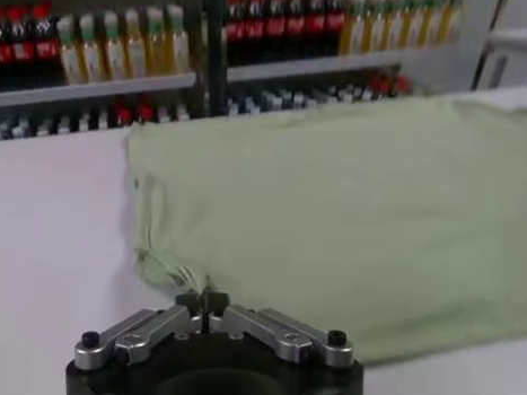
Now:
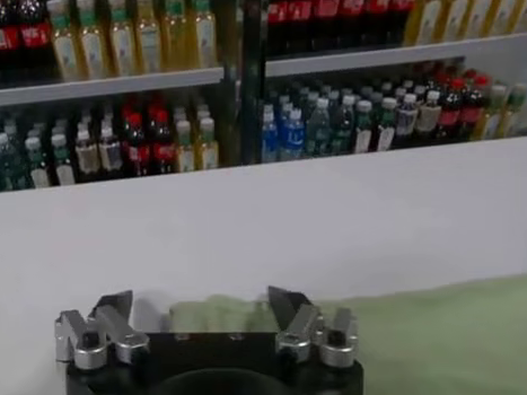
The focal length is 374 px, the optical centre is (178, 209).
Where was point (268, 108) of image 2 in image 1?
[234, 106]
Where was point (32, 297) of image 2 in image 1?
[69, 171]
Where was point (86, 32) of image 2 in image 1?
[86, 46]
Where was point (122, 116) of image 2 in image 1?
[115, 114]
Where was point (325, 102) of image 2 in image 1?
[280, 100]
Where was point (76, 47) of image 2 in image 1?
[79, 58]
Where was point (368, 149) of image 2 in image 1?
hidden
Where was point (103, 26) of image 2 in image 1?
[100, 41]
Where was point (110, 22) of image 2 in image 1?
[105, 38]
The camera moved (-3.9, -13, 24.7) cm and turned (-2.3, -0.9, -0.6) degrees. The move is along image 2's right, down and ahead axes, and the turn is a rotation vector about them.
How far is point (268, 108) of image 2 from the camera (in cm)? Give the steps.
Same point in image 1: (234, 106)
Lens distortion: small
Without the rotation = (234, 106) rotated by (2.3, 0.9, 0.6) degrees = (242, 90)
Shift in x = 242 - 268 = -26 px
Pixels from centre = 242 - 178 = 64 px
Depth = (focal length * move right - pixels from centre * move ahead) / shift = (374 * (-3.9) - 64 * 24.7) / (-26) = (-1458.6 - 1580.8) / (-26) = -3039.4 / (-26) = 116.9 cm
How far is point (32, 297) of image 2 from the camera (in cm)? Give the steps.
Same point in image 1: (69, 171)
Lens distortion: small
Without the rotation = (69, 171) rotated by (2.3, 0.9, 0.6) degrees = (75, 155)
Shift in y = 155 - 297 = -142 px
Pixels from centre = 155 - 209 = -54 px
Depth = (focal length * move down - pixels from centre * move ahead) / shift = (374 * (-13) - (-54) * 24.7) / (-142) = (-4862 - (-1333.8)) / (-142) = -3528.2 / (-142) = 24.8 cm
